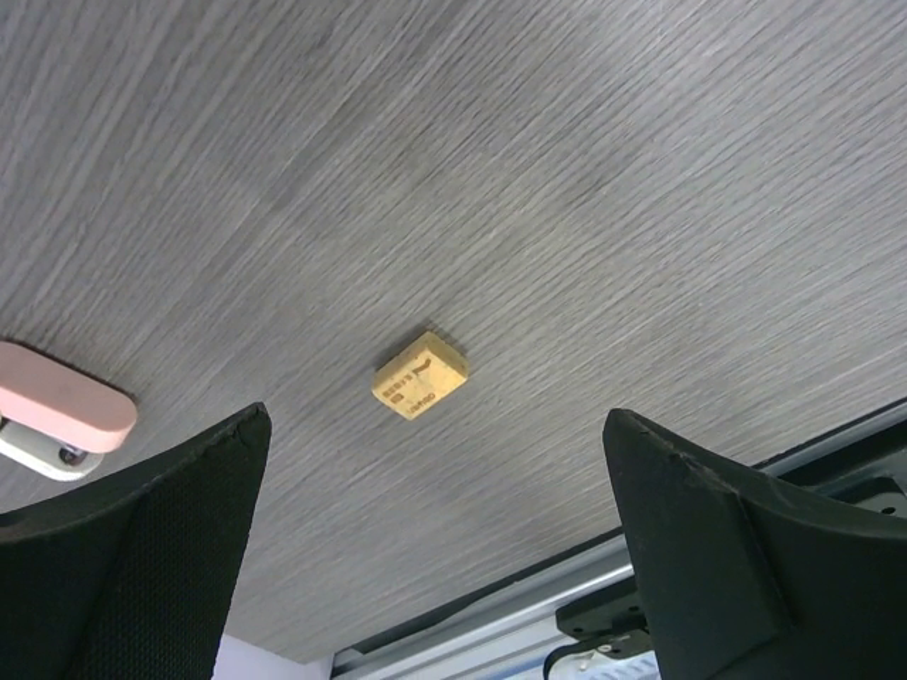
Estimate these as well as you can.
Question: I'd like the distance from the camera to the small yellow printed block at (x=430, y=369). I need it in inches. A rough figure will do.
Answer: 8

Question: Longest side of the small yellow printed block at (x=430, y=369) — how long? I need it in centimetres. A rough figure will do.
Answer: 3

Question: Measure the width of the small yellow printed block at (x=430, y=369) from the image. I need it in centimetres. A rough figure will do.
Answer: 2

